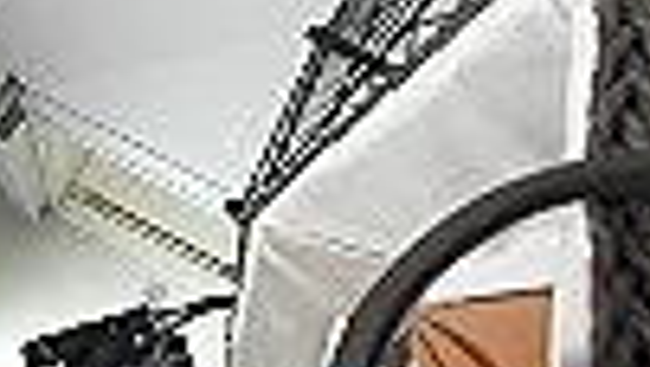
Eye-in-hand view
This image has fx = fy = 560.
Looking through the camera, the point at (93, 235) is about 280.2 cm away.
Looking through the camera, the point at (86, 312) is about 273.7 cm away.
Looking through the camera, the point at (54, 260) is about 271.7 cm away.
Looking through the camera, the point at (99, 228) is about 276.5 cm away.
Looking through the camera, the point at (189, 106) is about 130.0 cm away.
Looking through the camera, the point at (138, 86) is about 130.4 cm away.
